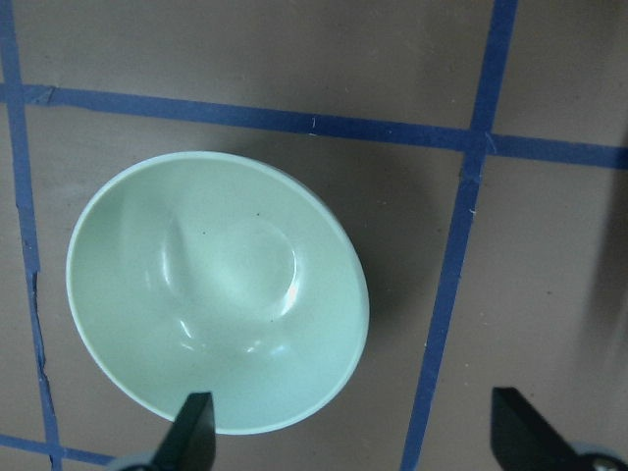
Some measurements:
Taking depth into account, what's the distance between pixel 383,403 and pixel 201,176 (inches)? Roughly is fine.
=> 7
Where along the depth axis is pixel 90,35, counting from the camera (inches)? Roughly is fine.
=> 9
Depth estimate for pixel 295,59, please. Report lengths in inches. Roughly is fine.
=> 8
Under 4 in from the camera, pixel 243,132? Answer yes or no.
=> No.
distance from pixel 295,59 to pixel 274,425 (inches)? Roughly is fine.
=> 7
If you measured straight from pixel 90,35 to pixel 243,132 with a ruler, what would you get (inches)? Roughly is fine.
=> 3
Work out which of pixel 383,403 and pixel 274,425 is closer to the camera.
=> pixel 274,425
